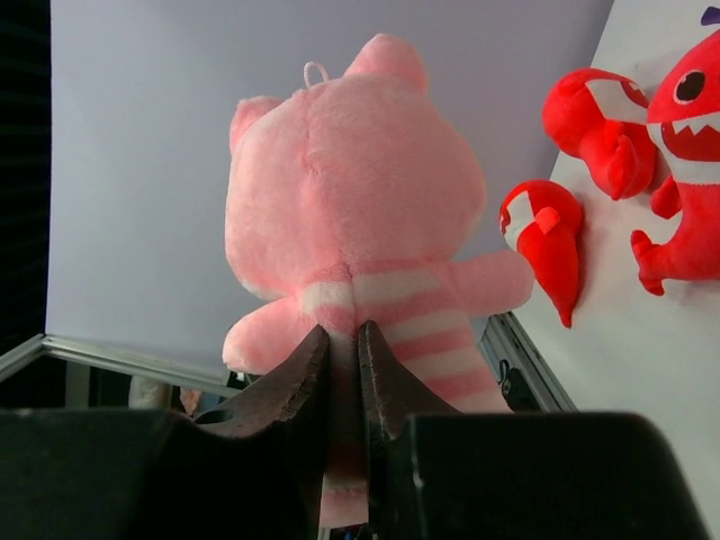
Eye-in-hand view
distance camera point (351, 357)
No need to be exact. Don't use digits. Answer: One hundred forty millimetres.
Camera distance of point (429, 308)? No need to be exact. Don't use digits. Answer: One hundred fifty-nine millimetres.
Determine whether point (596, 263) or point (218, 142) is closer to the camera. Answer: Point (596, 263).
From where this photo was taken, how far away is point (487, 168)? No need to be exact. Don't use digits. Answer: Eight hundred fifteen millimetres.
